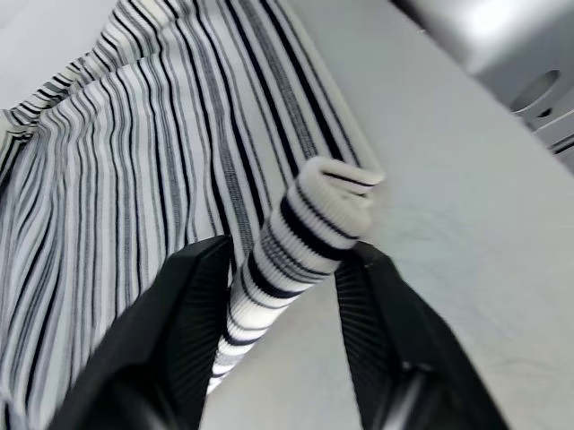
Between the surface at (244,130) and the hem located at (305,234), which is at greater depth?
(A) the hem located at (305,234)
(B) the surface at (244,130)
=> B
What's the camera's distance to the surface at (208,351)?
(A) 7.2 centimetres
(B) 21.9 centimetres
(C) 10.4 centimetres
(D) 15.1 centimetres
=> A
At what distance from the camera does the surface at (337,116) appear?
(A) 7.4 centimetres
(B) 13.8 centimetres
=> B
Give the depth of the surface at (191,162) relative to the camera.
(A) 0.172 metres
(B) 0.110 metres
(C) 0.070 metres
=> A
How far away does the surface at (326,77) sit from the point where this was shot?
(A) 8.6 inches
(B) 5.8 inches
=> B
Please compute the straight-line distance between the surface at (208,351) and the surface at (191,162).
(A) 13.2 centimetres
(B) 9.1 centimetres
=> A
